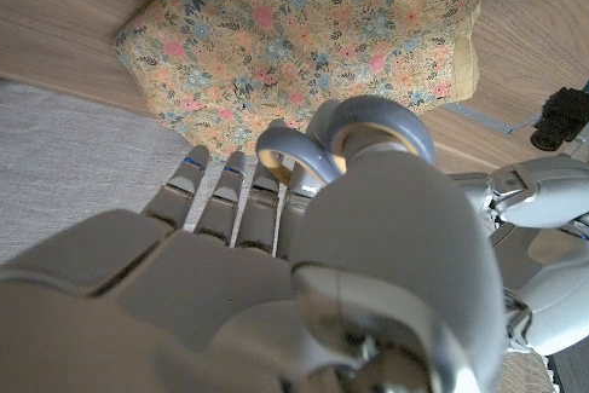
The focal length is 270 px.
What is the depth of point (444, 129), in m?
0.563
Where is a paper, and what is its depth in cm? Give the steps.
Pixel: (315, 30)
Opposite edges: (136, 78), (479, 4)
Size in the image = √((479 − 136)² + (78 − 4)²) = 351 px
Actual size ≈ 41.4 cm
Depth = focal length × actual size ÷ size in the image = 270 × 41.4 ÷ 351 = 31.8 cm
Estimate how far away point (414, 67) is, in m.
0.378
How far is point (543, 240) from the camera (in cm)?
18.8
